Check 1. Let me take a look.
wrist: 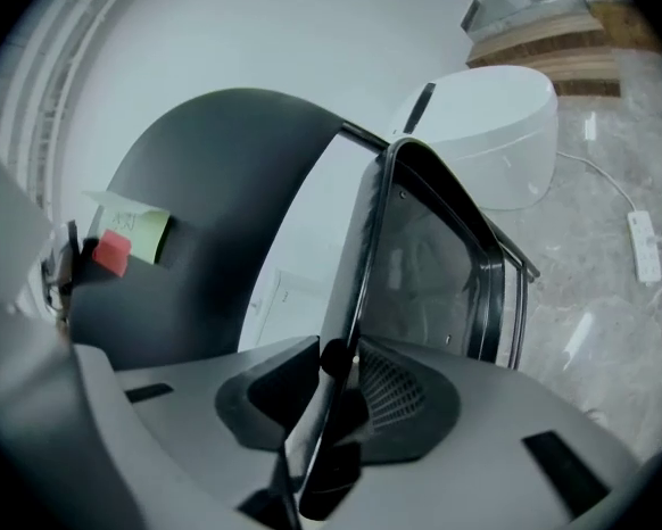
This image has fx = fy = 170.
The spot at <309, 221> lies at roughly 93.5 cm from the camera.
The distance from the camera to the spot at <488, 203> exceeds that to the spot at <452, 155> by 15.8 cm.
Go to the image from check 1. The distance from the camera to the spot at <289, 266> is 102.4 cm.
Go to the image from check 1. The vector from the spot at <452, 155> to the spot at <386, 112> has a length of 60.6 cm.
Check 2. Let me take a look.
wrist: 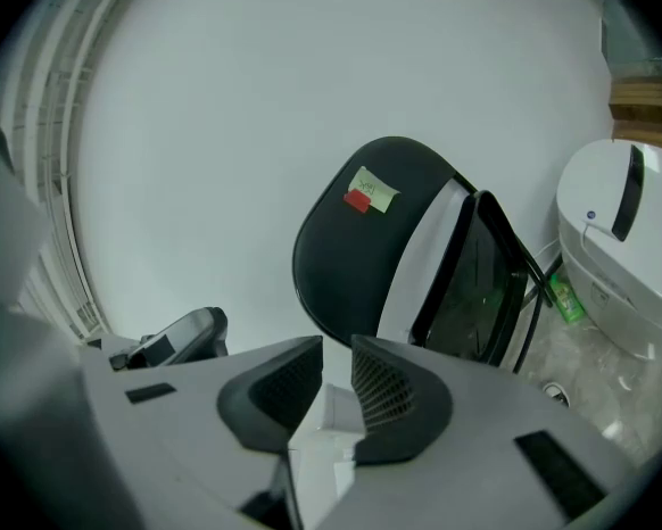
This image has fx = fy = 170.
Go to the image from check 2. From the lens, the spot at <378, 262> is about 29.6 cm away.
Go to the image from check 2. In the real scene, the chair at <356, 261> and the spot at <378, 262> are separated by 4.1 cm, point to point.
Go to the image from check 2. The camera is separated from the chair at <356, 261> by 28.8 cm.
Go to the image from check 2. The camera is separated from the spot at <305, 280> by 27.2 cm.
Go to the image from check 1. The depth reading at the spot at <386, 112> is 73.0 cm.
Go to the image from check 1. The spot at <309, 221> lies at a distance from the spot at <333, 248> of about 22.2 cm.
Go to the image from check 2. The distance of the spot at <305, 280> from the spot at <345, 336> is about 11.4 cm.
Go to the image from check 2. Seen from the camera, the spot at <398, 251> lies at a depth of 30.8 cm.
